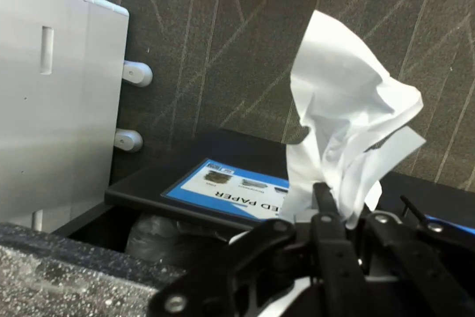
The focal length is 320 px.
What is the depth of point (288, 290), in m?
0.12
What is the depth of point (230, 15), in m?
1.01
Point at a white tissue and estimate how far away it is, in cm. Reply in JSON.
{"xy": [356, 105], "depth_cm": 15.1}
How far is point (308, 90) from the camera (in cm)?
15.5
